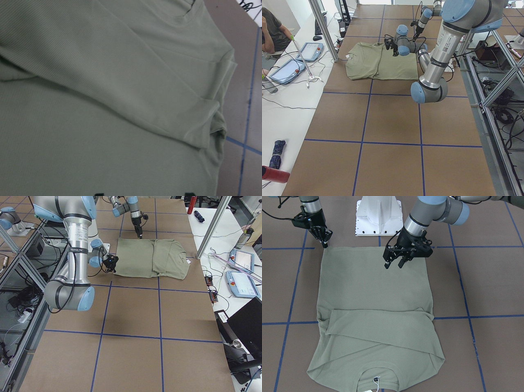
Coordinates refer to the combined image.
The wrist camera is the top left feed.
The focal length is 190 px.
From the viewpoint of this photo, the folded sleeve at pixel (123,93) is 0.32 m away.
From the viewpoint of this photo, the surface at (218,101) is 0.46 m away.
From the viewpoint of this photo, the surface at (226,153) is 0.48 m away.
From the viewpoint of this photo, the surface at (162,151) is 0.37 m away.
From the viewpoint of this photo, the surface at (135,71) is 0.34 m away.
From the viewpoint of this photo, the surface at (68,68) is 0.26 m away.
